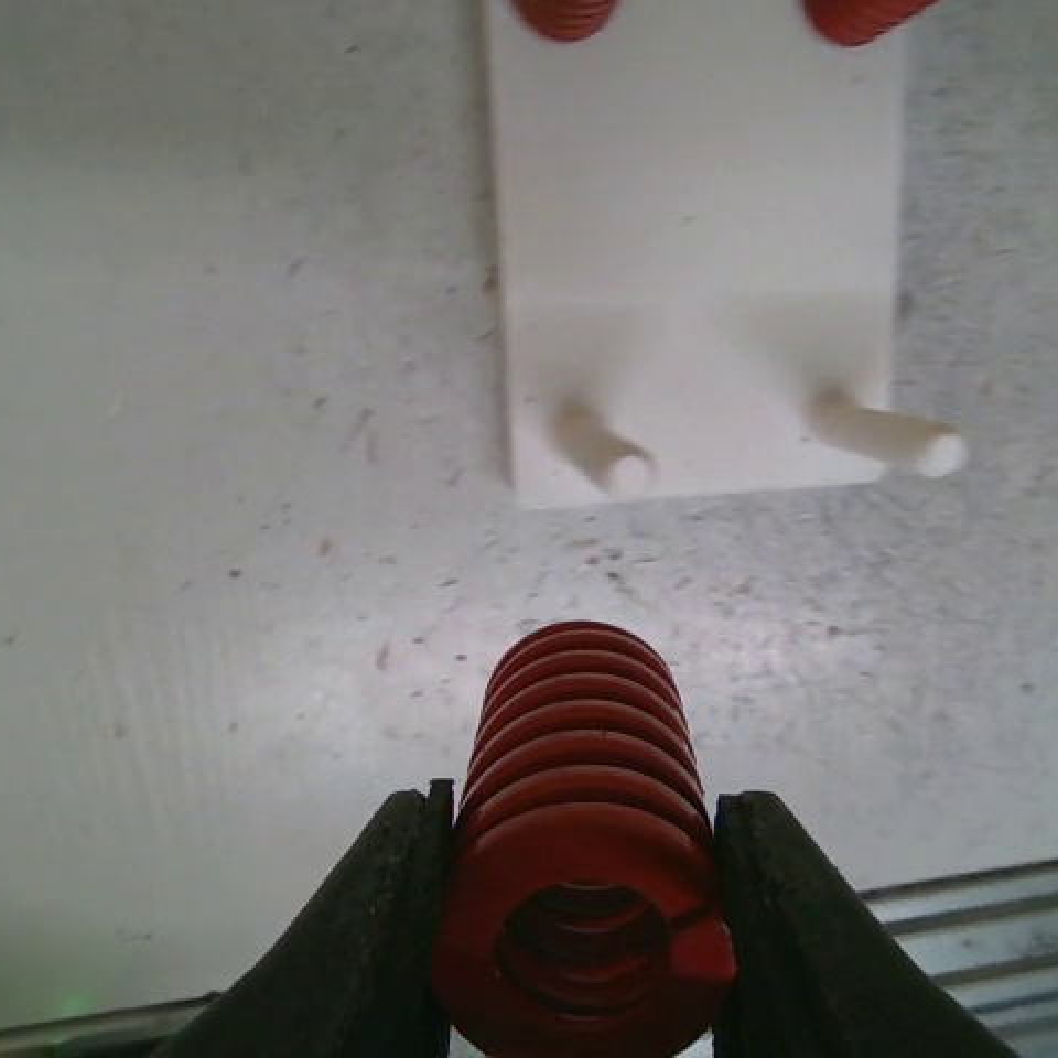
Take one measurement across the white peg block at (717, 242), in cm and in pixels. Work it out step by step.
Actual span ≈ 12.2 cm
Edge pixels: (496, 255), (898, 232)
Span in pixels = sqrt((898 - 496)^2 + (255 - 232)^2) = 403 px
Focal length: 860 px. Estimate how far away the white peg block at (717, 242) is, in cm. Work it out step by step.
Depth = focal length * actual span / span in pixels = 860 * 12.2 / 403 = 26.0 cm
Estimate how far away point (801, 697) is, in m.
0.304
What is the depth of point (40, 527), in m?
0.240
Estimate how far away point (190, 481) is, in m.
0.245
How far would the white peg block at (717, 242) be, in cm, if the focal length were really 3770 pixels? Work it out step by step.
Depth = focal length * actual span / span in pixels = 3770 * 12.2 / 403 = 114.1 cm
